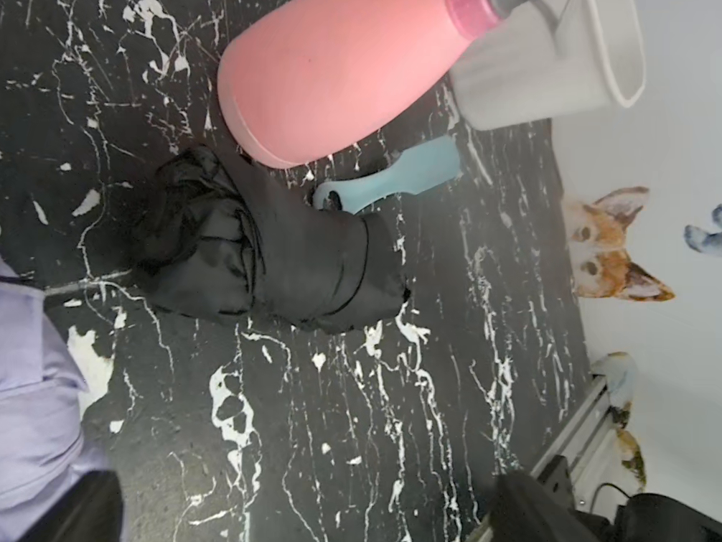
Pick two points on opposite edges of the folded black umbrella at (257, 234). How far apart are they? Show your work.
Actual size ≈ 15.2 cm
Edges: (119, 218), (395, 250)
Apparent size = √((395 − 119)² + (250 − 218)²) = 278 px
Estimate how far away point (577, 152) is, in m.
0.68
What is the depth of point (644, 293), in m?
0.65
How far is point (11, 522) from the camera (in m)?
0.14
